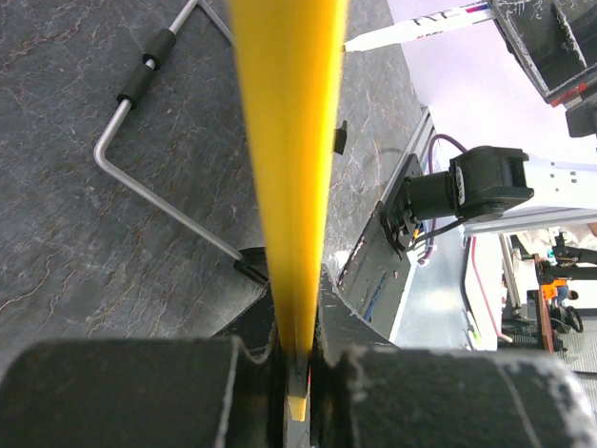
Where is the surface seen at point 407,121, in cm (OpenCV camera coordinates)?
(18.8, -17.5, 63.6)

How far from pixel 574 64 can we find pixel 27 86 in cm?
28.7

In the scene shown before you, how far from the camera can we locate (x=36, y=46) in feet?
0.553

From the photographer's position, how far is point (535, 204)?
0.451 meters

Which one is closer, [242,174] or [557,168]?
[242,174]

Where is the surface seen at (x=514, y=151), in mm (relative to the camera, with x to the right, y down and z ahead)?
(260, -88, 442)

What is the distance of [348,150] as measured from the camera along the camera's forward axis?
42.1 cm

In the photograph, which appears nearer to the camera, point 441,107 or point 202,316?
point 202,316

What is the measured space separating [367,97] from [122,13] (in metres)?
0.346

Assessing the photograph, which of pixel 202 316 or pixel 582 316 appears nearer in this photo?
pixel 202 316

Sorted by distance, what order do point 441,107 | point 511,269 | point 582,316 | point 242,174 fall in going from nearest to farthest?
point 242,174, point 441,107, point 511,269, point 582,316

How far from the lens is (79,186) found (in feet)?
0.574

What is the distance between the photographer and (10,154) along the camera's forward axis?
0.155 m

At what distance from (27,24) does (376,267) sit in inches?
14.35

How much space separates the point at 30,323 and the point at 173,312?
0.068 m

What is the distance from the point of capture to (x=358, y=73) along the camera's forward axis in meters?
0.480

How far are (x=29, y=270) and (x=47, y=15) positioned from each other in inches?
4.64

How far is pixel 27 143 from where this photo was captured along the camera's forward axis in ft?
0.525

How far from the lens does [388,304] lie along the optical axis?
0.441 m

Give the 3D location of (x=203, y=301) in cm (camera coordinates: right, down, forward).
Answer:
(-5.7, 4.6, 22.4)

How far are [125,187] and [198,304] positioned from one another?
78 millimetres

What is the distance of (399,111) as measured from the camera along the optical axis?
1.976 ft

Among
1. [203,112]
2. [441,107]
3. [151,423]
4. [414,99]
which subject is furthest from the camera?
[441,107]
